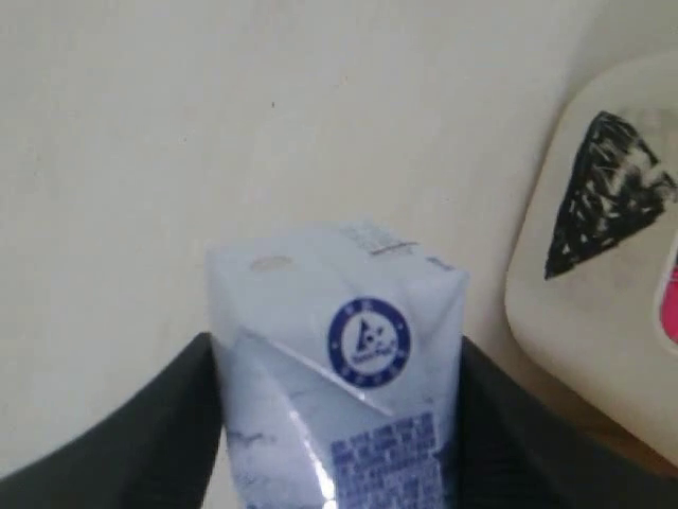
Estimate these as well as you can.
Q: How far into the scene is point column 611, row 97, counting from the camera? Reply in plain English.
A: Depth: 8.6 inches.
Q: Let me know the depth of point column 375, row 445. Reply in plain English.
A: About 3.6 inches.
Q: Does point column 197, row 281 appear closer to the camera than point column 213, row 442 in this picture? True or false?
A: False
